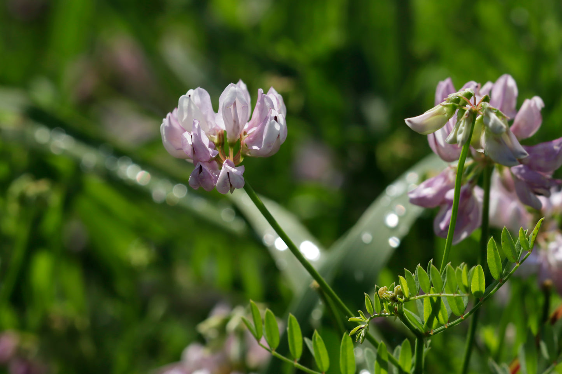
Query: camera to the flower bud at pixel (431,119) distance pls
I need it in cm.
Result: 17.2 centimetres.
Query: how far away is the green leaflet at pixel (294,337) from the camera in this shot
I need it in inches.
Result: 7.5 inches.
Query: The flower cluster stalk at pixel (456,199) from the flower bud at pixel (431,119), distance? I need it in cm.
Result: 1.9 centimetres.
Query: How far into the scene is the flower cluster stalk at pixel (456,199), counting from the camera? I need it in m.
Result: 0.169 metres.
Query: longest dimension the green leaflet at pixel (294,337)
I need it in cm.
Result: 1.1 centimetres.
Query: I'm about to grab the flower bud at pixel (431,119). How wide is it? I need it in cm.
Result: 0.5 centimetres.
